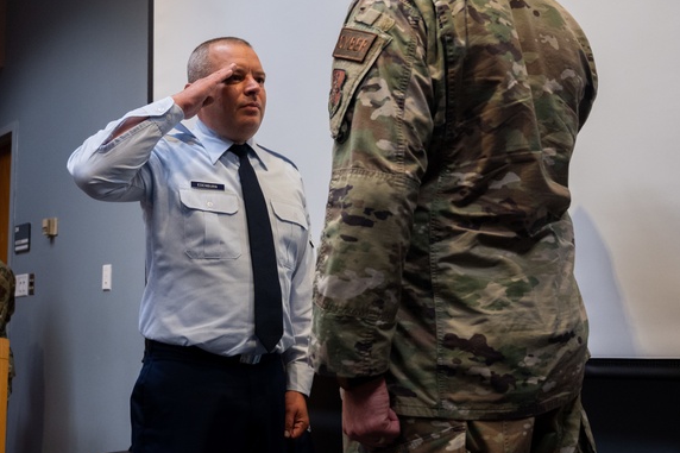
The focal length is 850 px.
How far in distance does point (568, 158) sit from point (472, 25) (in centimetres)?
23

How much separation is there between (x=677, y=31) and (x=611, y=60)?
0.13 m

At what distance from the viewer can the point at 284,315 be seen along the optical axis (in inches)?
76.6

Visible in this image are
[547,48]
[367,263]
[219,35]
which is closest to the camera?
[367,263]

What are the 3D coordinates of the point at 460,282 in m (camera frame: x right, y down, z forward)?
(0.15, 0.07, 1.07)

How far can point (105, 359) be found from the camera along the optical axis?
3475 mm

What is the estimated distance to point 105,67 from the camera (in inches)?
142

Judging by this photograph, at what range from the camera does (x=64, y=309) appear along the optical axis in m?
3.81

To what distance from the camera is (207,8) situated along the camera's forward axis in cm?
267

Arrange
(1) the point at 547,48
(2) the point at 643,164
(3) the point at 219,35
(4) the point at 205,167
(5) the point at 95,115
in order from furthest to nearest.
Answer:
(5) the point at 95,115 > (3) the point at 219,35 > (4) the point at 205,167 > (2) the point at 643,164 > (1) the point at 547,48

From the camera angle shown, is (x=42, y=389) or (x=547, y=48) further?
(x=42, y=389)

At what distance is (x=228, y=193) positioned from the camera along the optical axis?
6.34 feet

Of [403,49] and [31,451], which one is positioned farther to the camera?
[31,451]

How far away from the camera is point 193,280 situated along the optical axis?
183 centimetres

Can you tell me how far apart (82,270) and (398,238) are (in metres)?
2.90

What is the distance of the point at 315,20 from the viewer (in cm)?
227

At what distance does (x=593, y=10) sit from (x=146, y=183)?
3.37 feet

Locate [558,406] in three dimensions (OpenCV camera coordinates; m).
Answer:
(0.27, 0.22, 1.11)

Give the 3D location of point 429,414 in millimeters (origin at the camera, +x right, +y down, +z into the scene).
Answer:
(107, 226, 1052)

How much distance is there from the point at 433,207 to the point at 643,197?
26.0 inches

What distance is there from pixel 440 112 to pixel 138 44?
253 centimetres

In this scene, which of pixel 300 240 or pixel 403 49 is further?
pixel 300 240

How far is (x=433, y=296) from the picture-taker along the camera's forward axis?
3.56 ft
